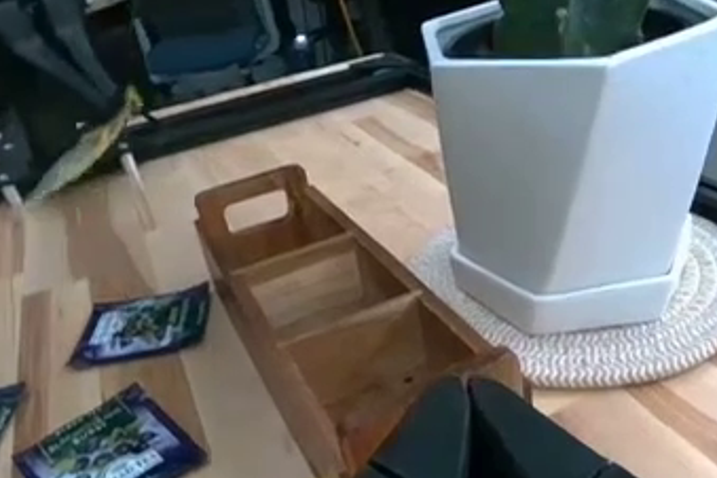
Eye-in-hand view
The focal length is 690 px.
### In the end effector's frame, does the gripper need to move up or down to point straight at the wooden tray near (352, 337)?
down

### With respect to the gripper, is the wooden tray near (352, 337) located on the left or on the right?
left

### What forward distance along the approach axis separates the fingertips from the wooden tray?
0.182 meters

